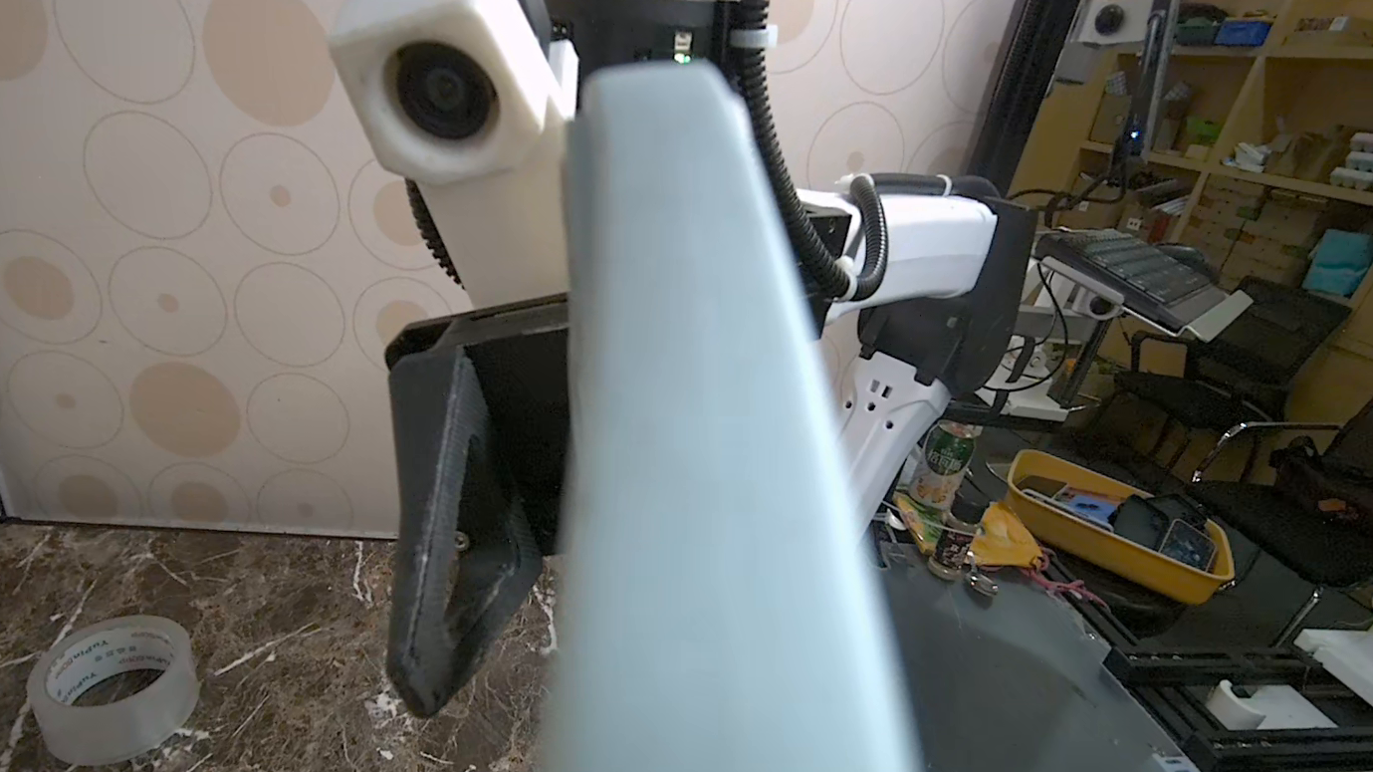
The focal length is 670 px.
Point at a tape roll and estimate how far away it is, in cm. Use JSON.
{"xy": [107, 732], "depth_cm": 46.9}
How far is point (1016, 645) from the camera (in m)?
0.76
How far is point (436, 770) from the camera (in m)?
0.52
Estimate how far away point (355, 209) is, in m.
0.65
